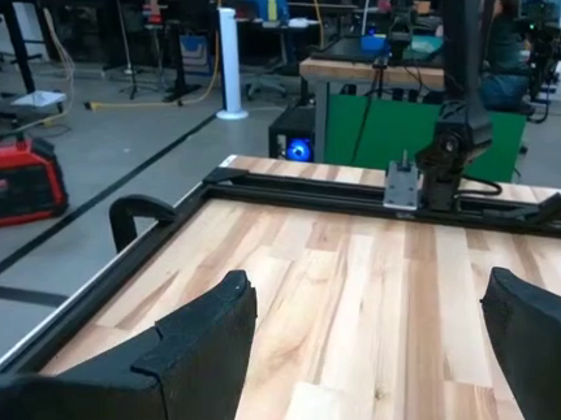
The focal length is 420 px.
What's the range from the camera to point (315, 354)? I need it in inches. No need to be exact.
Point (315, 354) sits about 16 in away.
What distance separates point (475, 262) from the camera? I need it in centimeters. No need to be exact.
It's about 54 cm away.
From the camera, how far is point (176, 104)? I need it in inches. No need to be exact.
About 175 in from the camera.
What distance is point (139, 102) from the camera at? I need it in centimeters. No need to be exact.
That's 450 cm.
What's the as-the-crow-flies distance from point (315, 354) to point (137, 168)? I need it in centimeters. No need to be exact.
approx 284 cm
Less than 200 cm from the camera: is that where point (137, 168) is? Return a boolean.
False
